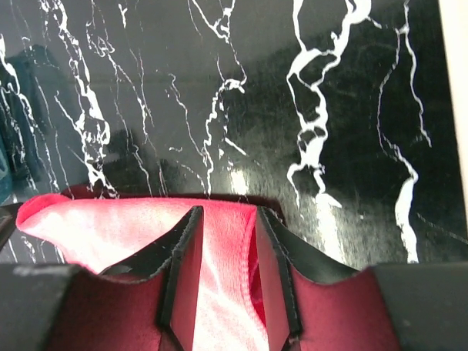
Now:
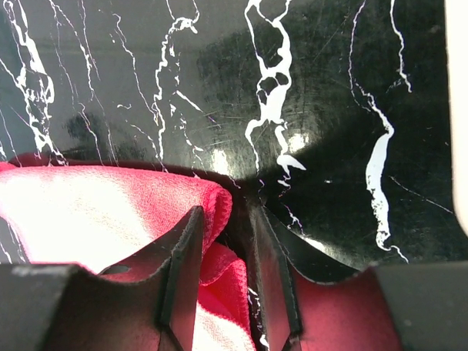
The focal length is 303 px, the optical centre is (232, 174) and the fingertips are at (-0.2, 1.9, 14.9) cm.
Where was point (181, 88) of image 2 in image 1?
[229, 136]
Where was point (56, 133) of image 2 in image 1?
[109, 170]
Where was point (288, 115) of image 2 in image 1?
[325, 161]
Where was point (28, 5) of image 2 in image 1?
[92, 64]
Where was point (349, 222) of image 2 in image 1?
[382, 252]
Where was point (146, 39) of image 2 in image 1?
[198, 95]
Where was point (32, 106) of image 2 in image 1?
[88, 146]
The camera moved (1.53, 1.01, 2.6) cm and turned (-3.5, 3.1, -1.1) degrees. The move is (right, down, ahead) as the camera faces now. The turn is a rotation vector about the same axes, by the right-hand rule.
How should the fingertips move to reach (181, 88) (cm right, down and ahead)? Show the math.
Match in image 1: (229, 136)
Lens distortion: small
Without the rotation = (229, 136) rotated by (3.5, -3.1, 1.1) degrees = (213, 117)
Shift in x = 213 - 181 = 32 px
Pixels from centre = 213 - 232 = -19 px
Depth = (focal length * move right - pixels from centre * move ahead) / shift = (303 * 1.53 - (-19) * 2.6) / 32 = (463.59 - (-49.4)) / 32 = 512.99 / 32 = 16.0 cm
Right of the camera = (x - centre x) * depth / focal length = (181 - 232) * 16.0 / 303 = -2.7 cm
Down from the camera = (y - centre y) * depth / focal length = (88 - 174) * 16.0 / 303 = -4.5 cm
From the fingertips = (right, down, depth) - fingertips = (-2.7, -4.5, 16.0) - (-0.2, 1.9, 14.9) = (-2.5, -6.4, 1.1) cm
If I closed now, would that point be between the fingertips? no
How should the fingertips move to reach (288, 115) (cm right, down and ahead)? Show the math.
Match in image 1: (325, 161)
Lens distortion: small
Without the rotation = (325, 161) rotated by (3.5, -3.1, 1.1) degrees = (308, 144)
Shift in y = 144 - 115 = 29 px
Pixels from centre = 144 - 174 = -30 px
Depth = (focal length * move down - pixels from centre * move ahead) / shift = (303 * 1.01 - (-30) * 2.6) / 29 = (306.03 - (-78)) / 29 = 384.03 / 29 = 13.2 cm
Right of the camera = (x - centre x) * depth / focal length = (288 - 232) * 13.2 / 303 = 2.4 cm
Down from the camera = (y - centre y) * depth / focal length = (115 - 174) * 13.2 / 303 = -2.6 cm
From the fingertips = (right, down, depth) - fingertips = (2.4, -2.6, 13.2) - (-0.2, 1.9, 14.9) = (2.6, -4.5, -1.7) cm
If I closed now, would that point be between the fingertips? no
